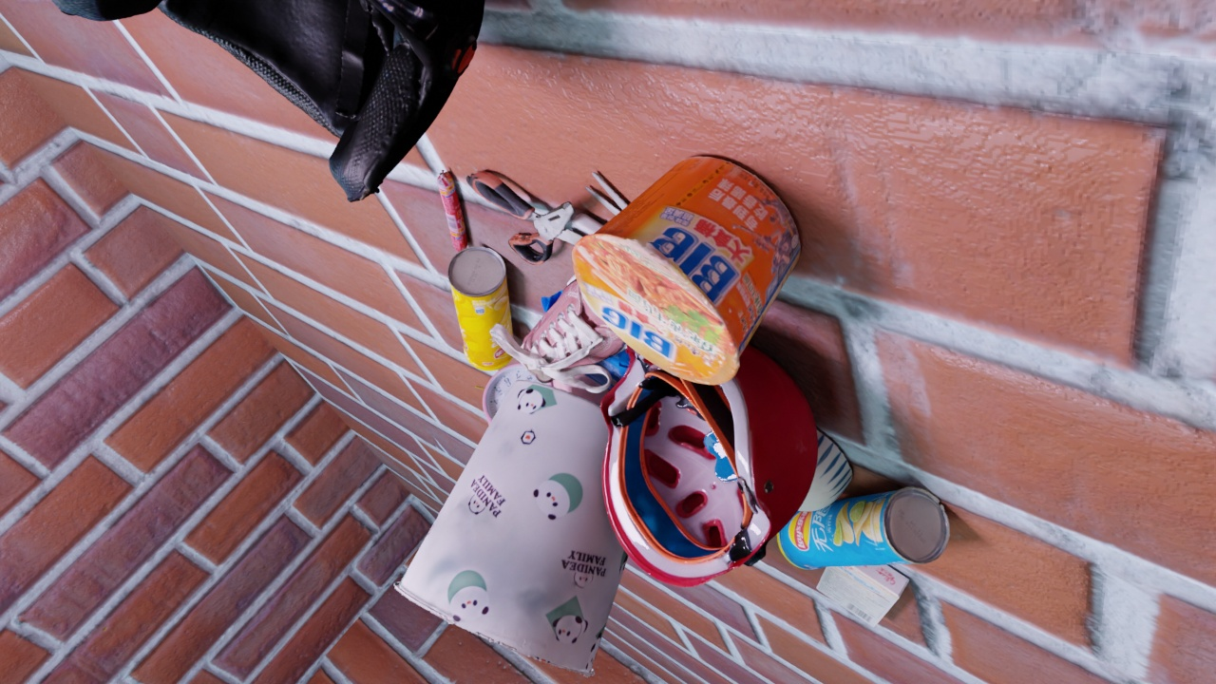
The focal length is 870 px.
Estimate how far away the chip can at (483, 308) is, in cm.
111.4
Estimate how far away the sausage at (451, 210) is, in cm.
100.5
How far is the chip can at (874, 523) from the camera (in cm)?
88.1
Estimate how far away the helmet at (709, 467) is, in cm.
80.9
